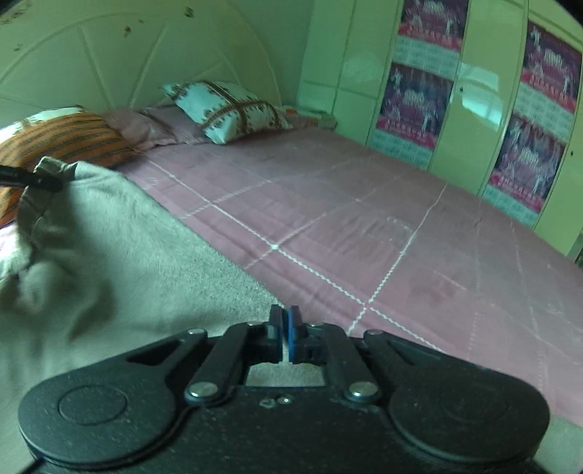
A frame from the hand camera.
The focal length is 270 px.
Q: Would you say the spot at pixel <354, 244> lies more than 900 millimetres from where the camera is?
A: No.
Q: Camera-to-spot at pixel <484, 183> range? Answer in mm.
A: Around 1216 millimetres.
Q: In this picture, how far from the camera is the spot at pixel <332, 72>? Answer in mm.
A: Around 1465 millimetres.
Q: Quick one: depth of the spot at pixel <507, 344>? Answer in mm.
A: Around 298 millimetres.
